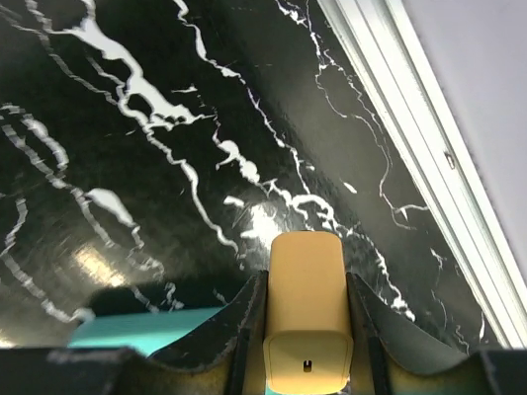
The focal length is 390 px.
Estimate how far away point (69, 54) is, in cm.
17.5
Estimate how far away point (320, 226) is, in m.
0.238
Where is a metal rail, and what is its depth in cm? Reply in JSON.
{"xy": [409, 118], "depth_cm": 22.7}
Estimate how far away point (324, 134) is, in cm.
21.8
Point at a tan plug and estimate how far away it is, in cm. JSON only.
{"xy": [307, 286], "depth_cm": 12.3}
